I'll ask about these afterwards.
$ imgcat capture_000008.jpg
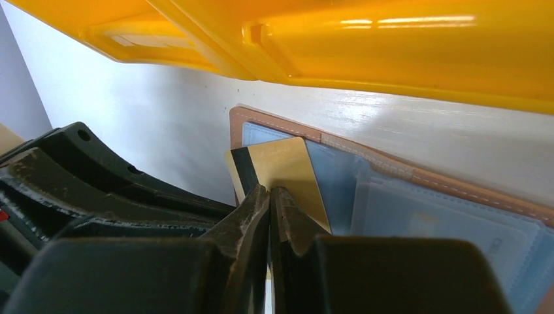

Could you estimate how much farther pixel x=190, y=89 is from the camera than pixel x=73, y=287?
15.8 centimeters
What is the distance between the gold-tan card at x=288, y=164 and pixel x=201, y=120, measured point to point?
8.0 centimeters
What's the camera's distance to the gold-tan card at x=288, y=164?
14.3 centimeters
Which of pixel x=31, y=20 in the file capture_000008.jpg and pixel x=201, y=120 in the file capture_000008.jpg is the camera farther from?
pixel x=31, y=20 in the file capture_000008.jpg
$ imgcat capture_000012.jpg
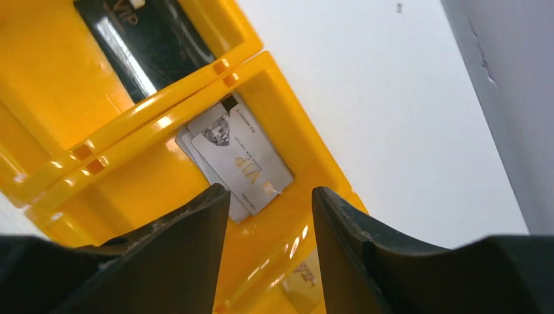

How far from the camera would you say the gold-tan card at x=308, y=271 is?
27.9 centimeters
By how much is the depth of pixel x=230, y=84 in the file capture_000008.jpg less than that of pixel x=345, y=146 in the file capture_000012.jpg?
14.2 centimeters
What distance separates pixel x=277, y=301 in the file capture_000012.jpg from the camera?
27.1 centimeters
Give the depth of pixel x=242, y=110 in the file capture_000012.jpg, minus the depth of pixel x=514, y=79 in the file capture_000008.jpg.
19.2 centimeters
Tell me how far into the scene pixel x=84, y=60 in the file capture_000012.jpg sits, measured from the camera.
21.2 centimeters
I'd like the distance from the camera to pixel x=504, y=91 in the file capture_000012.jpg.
39.0 centimeters
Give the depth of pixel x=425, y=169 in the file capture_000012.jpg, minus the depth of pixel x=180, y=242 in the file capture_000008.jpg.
31.1 centimeters
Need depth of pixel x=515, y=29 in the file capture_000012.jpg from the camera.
34.2 centimeters
